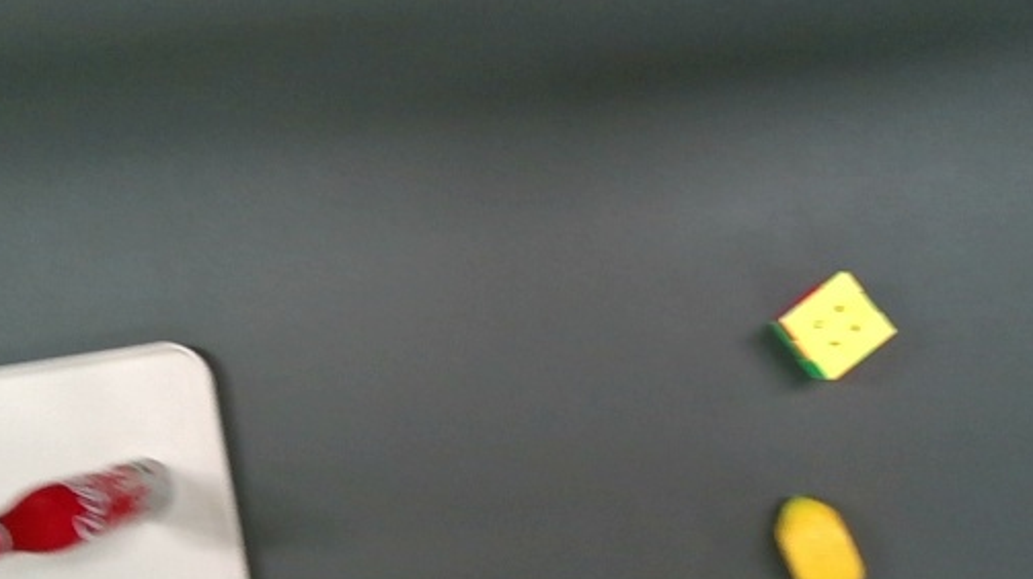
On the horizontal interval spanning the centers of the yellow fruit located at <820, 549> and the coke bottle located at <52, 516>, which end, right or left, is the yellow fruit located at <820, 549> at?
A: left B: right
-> B
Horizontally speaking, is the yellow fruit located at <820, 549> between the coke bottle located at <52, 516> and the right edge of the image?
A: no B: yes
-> B
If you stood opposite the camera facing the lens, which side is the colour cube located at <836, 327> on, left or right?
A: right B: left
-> B
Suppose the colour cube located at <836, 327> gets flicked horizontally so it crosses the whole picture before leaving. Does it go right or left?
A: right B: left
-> B
